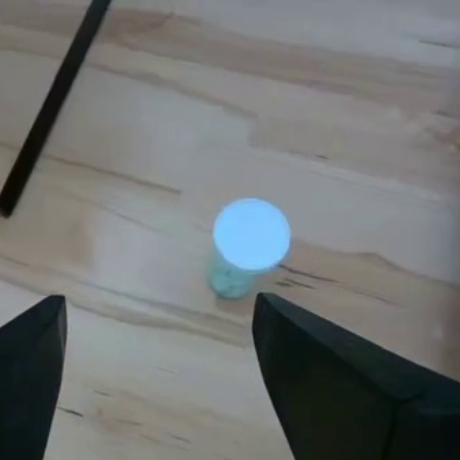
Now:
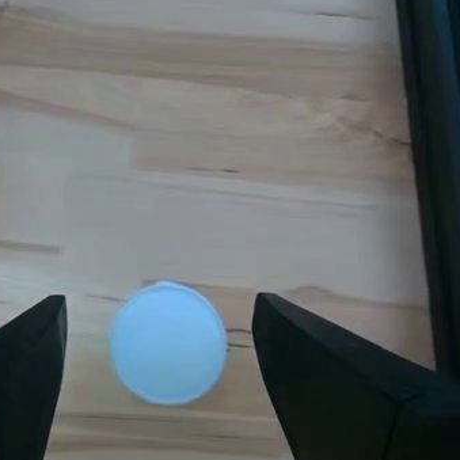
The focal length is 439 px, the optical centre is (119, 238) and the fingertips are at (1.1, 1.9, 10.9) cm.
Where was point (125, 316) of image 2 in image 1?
[224, 220]
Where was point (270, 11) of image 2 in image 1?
[385, 37]
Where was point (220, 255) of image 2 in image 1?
[302, 217]
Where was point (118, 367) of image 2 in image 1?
[222, 251]
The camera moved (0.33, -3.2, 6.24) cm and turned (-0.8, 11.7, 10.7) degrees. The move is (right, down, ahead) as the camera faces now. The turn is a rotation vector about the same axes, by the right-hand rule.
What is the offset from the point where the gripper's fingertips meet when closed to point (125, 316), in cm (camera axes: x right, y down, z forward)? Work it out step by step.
In image 1: (224, 220)
Lens distortion: small
With the camera's turn undone = (224, 220) rotated by (0.8, -11.7, -10.7) degrees = (127, 204)
Disparity in y = 204 − 316 = -112 px
Pixels from centre = 204 − 238 = -34 px
Depth = (focal length × move down − pixels from centre × move ahead) / disparity = (439 × (-3.2) − (-34) × 6.24) / (-112) = (-1404.8 − (-212.16)) / (-112) = -1192.64 / (-112) = 10.6 cm
Right of the camera = (x − centre x) × depth / focal length = (125 − 119) × 10.6 / 439 = 0.1 cm
Down from the camera = (y − centre y) × depth / focal length = (316 − 238) × 10.6 / 439 = 1.9 cm
From the fingertips = (right, down, depth) − fingertips = (0.1, 1.9, 10.6) − (1.1, 1.9, 10.9) = (-1.0, 0.0, -0.3) cm
Between the fingers? yes
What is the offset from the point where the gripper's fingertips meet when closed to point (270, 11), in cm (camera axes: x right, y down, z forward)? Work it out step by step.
In image 1: (385, 37)
Lens distortion: small
With the camera's turn undone = (385, 37) rotated by (0.8, -11.7, -10.7) degrees = (239, 13)
Disparity in x = 239 − 270 = -31 px
Pixels from centre = 239 − 119 = 120 px
Depth = (focal length × move right − pixels from centre × move ahead) / disparity = (439 × 0.33 − 120 × 6.24) / (-31) = (144.87 − 748.8) / (-31) = -603.93 / (-31) = 19.5 cm
Right of the camera = (x − centre x) × depth / focal length = (270 − 119) × 19.5 / 439 = 6.7 cm
Down from the camera = (y − centre y) × depth / focal length = (11 − 238) × 19.5 / 439 = -10.1 cm
From the fingertips = (right, down, depth) − fingertips = (6.7, -10.1, 19.5) − (1.1, 1.9, 10.9) = (5.6, -12.0, 8.6) cm
Between the fingers? no
